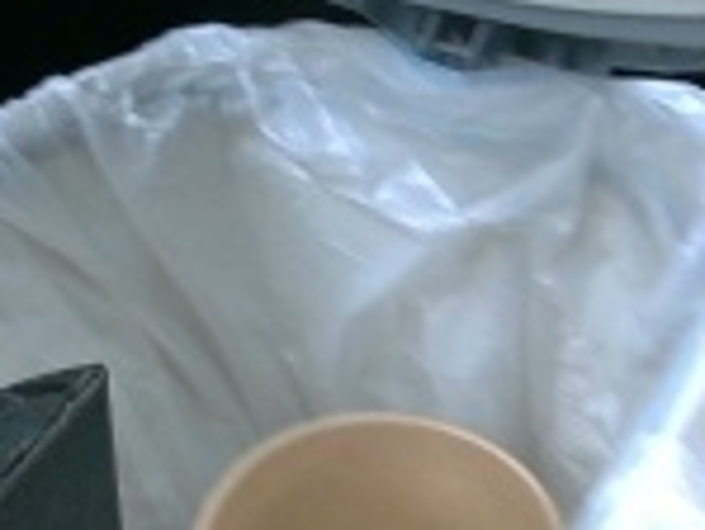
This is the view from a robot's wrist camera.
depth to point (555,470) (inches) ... 11.3
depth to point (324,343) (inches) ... 12.4
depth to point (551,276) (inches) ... 10.5
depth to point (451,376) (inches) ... 11.6
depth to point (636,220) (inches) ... 9.4
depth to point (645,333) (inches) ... 9.5
